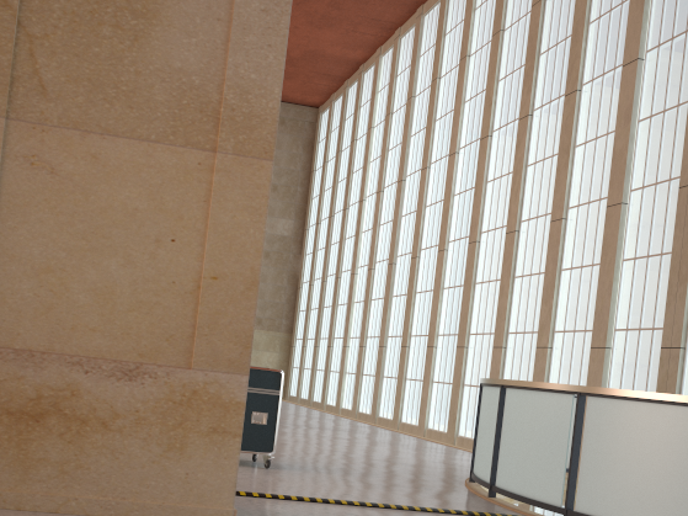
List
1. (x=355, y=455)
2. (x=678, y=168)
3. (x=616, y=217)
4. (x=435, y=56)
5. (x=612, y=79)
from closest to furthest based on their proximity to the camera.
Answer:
(x=355, y=455) < (x=678, y=168) < (x=616, y=217) < (x=612, y=79) < (x=435, y=56)

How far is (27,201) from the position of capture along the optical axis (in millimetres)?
10043

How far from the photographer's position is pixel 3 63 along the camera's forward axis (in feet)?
33.0

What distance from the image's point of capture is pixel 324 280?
2300 inches

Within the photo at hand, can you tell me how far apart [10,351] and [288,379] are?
55.0m

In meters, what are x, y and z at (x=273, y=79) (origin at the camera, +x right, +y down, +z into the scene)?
(-0.67, -1.69, 10.65)

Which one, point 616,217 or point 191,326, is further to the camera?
point 616,217

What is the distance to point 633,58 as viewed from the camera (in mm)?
27066

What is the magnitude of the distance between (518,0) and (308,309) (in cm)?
2893

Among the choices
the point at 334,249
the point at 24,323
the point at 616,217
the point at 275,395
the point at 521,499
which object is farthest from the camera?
the point at 334,249

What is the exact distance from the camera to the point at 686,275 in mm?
23063

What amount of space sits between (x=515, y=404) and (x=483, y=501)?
146cm

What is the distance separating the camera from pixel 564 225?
2963 centimetres

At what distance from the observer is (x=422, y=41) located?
153 feet

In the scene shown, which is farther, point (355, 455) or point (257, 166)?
point (355, 455)

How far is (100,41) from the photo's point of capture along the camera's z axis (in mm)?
10323

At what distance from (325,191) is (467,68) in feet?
75.3

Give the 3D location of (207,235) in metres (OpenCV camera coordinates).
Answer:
(-1.29, -0.20, 10.38)

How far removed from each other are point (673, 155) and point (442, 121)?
59.4ft

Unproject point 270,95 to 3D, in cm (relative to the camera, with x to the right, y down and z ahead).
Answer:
(-71, -154, 1062)

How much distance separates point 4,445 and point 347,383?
41.3 meters

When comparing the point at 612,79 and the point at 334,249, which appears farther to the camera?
the point at 334,249

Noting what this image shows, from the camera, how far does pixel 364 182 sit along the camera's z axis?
52.4 metres
